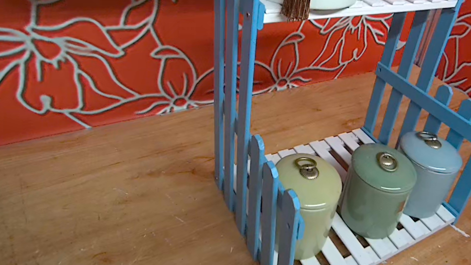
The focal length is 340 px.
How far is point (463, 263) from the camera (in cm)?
43.6
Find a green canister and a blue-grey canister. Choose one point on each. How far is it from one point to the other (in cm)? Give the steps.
Green canister: at (380, 183), depth ≈ 38.9 cm
Blue-grey canister: at (433, 156), depth ≈ 43.1 cm
Difference in the image plane ≈ 8.4 cm
Depth difference = 43.1 - 38.9 = 4.2 cm
Distance = √(difference in the image plane² + depth difference²) = √(8.4² + 4.2²) = 9.4 cm
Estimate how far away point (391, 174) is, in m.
0.394
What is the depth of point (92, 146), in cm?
52.4
